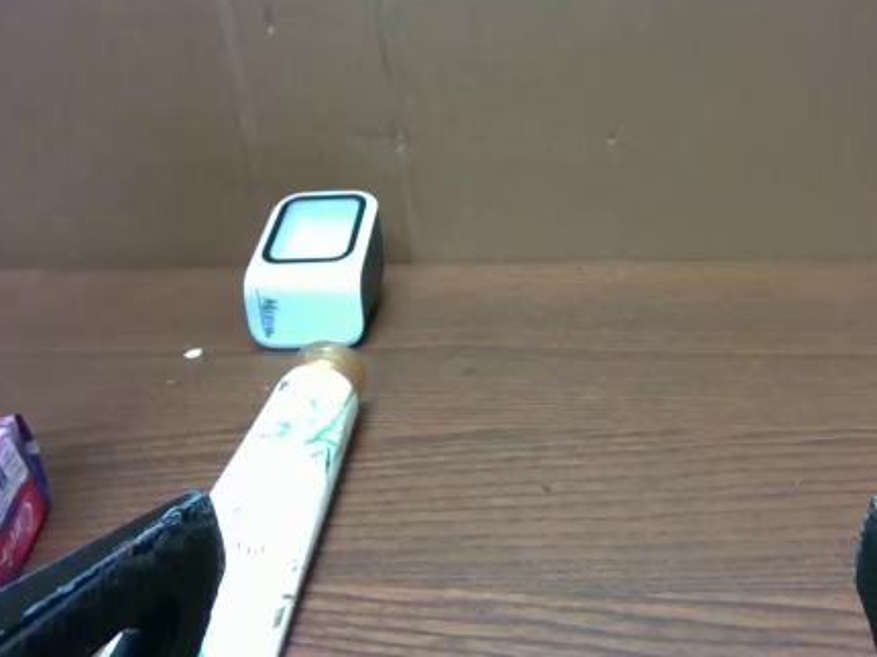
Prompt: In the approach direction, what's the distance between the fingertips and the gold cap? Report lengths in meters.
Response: 0.292

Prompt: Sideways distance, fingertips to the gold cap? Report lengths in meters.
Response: 0.126 left

